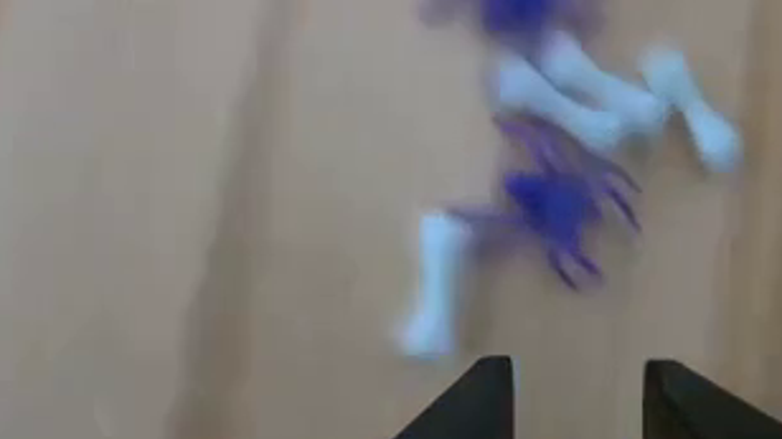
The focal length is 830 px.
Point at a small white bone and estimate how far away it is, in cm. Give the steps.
Pixel: (717, 140)
Edges: (652, 49), (735, 168)
Size in the image = √((735 - 652)² + (168 - 49)²) = 145 px
Actual size ≈ 2.7 cm
Depth = focal length × actual size / size in the image = 830 × 2.7 / 145 = 15.5 cm
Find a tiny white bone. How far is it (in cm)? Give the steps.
Pixel: (569, 67)
Edges: (541, 45), (661, 127)
Size in the image = √((661 - 541)² + (127 - 45)²) = 145 px
Actual size ≈ 2.7 cm
Depth = focal length × actual size / size in the image = 830 × 2.7 / 145 = 15.5 cm
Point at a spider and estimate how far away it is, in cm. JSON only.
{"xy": [559, 191], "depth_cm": 15.0}
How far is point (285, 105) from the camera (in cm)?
14.4
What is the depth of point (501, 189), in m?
0.148
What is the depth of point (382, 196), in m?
0.145
